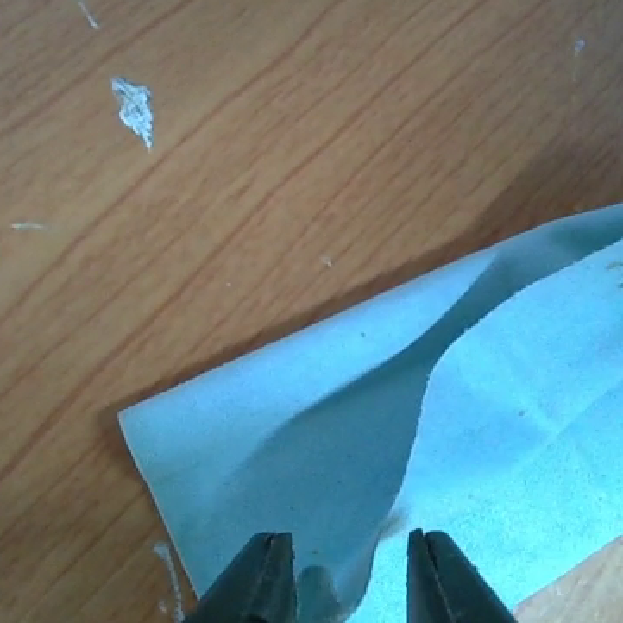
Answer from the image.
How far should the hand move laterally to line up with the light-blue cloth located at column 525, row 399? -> 3.3 centimetres to the right.
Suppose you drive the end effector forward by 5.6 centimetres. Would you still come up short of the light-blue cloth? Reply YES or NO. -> NO.
